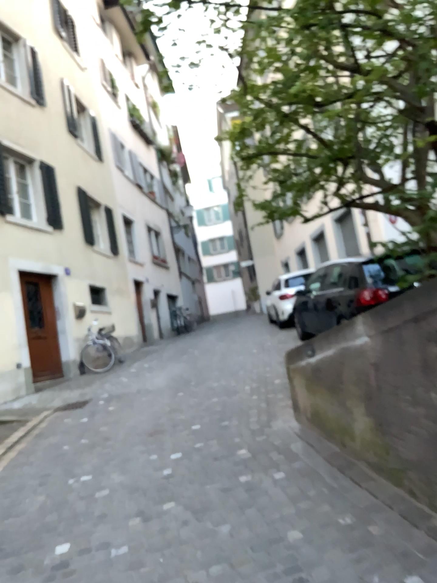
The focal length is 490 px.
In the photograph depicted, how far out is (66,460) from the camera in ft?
15.1

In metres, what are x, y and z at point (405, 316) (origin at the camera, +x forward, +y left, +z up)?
(2.81, -1.07, -0.18)

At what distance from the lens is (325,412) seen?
3.81m

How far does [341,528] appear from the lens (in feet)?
8.63

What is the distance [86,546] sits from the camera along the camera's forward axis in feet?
9.74

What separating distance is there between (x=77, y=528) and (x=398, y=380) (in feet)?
7.36

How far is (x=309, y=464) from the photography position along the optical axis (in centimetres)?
350

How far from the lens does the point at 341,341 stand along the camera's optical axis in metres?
3.47

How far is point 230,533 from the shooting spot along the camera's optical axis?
2801 mm

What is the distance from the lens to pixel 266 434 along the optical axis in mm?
4199

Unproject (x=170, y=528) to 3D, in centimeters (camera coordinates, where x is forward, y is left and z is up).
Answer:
(298, 28, -147)

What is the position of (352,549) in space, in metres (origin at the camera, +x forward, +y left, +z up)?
(2.44, -0.67, -1.30)

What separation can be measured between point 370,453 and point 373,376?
0.52 metres

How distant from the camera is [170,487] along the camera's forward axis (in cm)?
354
